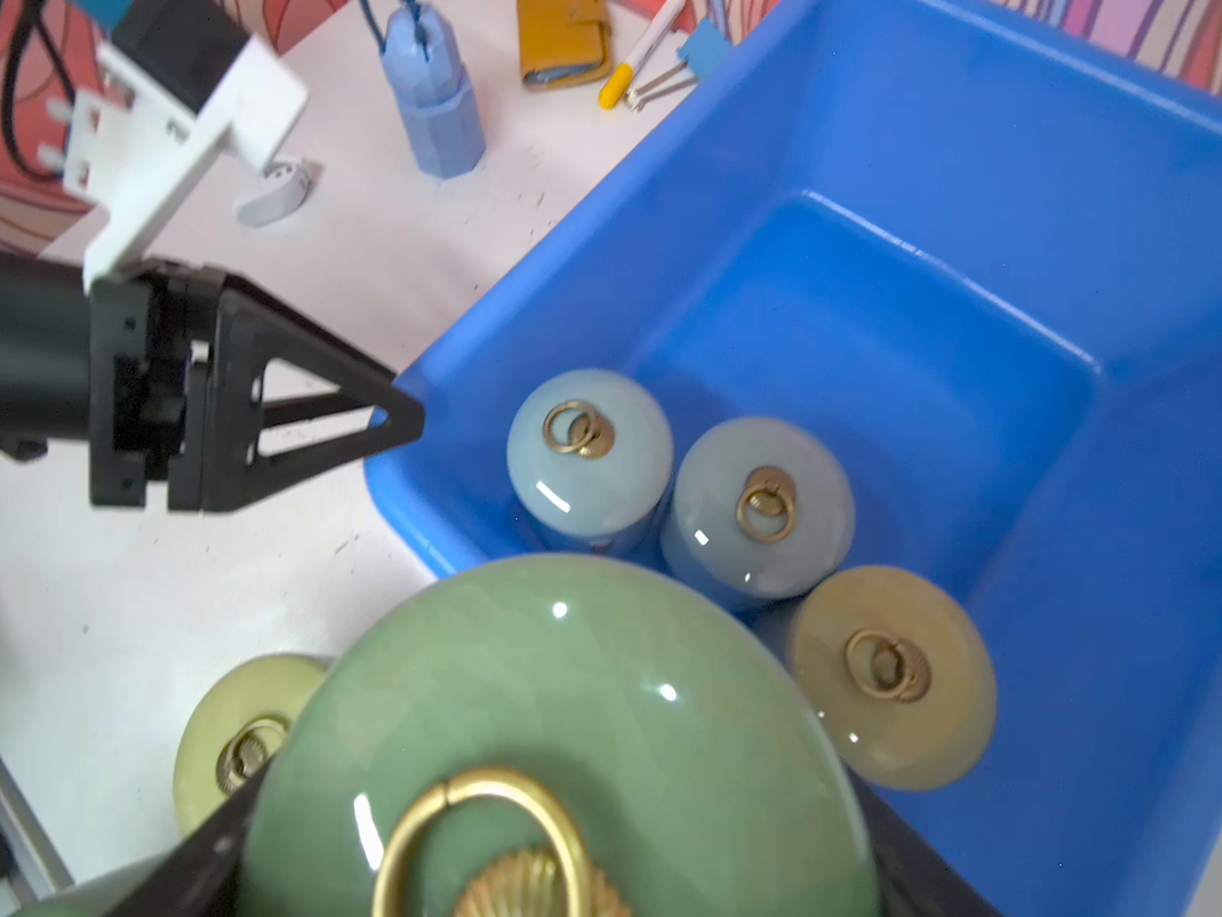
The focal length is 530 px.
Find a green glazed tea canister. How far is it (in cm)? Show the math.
Location: (555, 761)
Endpoints: (282, 748), (832, 748)
Span in the image = 832 - 282 = 550 px
Actual span ≈ 6.6 cm
Distance from the camera = focal length × actual span / span in the image = 530 × 6.6 / 550 = 6.4 cm
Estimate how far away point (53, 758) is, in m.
0.311
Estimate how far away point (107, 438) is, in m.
0.163
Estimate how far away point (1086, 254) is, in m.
0.313
